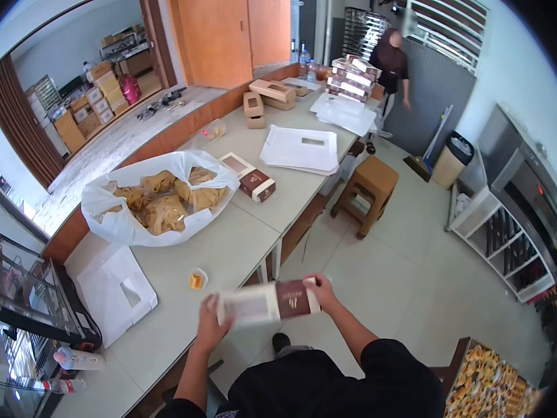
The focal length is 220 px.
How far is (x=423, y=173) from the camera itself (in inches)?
86.36

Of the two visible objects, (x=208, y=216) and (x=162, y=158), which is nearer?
(x=208, y=216)

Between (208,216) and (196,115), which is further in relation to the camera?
(196,115)

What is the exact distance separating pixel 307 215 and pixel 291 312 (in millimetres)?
1365

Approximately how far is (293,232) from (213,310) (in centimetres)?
134.3

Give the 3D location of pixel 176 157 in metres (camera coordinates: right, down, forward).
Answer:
(-0.403, -0.215, 0.774)

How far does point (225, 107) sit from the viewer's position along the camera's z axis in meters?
1.29

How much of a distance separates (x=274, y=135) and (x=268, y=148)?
122 millimetres

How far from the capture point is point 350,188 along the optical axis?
157.5 centimetres

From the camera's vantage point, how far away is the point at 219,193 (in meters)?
0.80

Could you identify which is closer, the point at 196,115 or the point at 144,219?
the point at 144,219

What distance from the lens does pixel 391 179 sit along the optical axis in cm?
145.1

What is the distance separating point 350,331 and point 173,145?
119.5cm

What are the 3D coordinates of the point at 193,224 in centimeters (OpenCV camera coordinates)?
(-26.0, 4.6, 62.3)

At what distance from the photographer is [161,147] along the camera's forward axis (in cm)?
100.2

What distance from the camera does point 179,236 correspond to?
2.005ft

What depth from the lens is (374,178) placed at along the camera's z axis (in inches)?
54.32

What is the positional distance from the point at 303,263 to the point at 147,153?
1.32 m

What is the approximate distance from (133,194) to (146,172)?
0.395 feet

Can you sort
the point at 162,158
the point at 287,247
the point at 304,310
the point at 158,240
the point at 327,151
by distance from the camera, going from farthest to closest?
the point at 287,247 → the point at 327,151 → the point at 162,158 → the point at 158,240 → the point at 304,310

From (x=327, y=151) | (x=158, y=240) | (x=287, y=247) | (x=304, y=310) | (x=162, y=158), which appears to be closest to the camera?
(x=304, y=310)

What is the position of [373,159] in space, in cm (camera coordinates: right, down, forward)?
(69.7, -36.7, 143.8)

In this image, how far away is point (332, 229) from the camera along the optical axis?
1836 millimetres
